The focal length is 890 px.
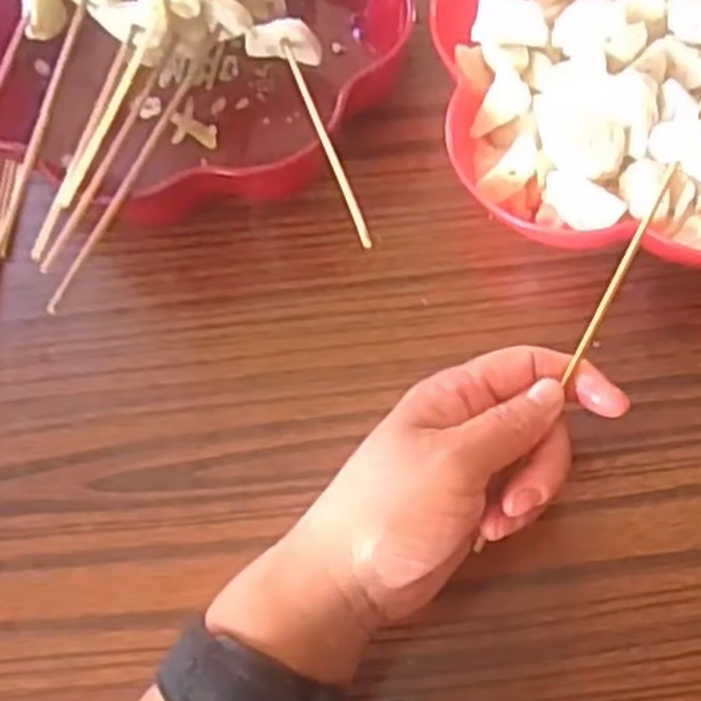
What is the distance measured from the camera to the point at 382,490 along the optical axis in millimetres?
290

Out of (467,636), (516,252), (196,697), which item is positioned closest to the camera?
(196,697)

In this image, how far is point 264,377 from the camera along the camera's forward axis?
0.40m

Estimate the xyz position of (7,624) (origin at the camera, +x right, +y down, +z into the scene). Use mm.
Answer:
(-130, 108, 371)

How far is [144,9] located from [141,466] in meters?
0.20

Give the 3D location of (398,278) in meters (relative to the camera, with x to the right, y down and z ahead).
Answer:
(0.023, -0.032, 0.407)

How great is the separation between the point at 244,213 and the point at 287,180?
3.2 centimetres

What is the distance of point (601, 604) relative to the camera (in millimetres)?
329

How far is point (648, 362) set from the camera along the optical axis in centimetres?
36.7

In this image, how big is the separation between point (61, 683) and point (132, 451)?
9.3 cm

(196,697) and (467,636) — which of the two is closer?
(196,697)

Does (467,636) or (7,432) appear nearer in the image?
(467,636)

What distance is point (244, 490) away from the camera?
1.237ft

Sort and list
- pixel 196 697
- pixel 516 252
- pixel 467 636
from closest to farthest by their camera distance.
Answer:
pixel 196 697
pixel 467 636
pixel 516 252

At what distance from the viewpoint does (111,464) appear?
391 mm

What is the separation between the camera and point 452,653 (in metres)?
0.33

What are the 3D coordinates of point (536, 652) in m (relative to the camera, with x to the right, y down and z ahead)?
(0.071, 0.115, 0.327)

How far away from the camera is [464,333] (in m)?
0.39

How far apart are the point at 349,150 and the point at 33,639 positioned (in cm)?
25.1

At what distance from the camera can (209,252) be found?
431 mm

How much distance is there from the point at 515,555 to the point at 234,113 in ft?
0.83

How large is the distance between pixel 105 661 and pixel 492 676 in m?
0.15

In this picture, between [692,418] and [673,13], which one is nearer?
[692,418]
